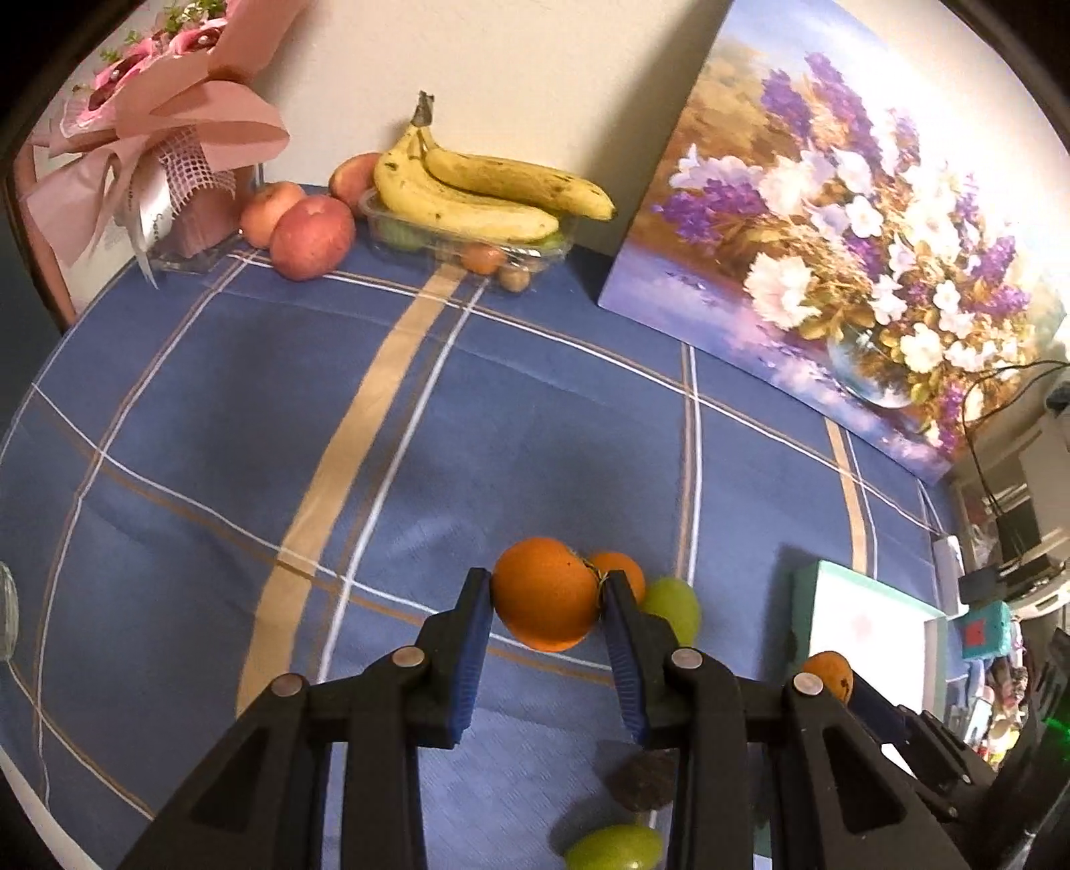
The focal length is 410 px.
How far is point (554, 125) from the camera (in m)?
0.28
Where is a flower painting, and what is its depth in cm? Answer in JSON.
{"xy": [800, 239], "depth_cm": 25.9}
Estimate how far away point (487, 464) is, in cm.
24.8
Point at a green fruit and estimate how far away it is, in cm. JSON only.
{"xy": [670, 599], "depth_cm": 20.8}
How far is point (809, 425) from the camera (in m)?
0.36
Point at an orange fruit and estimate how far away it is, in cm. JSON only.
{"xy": [544, 590], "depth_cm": 10.4}
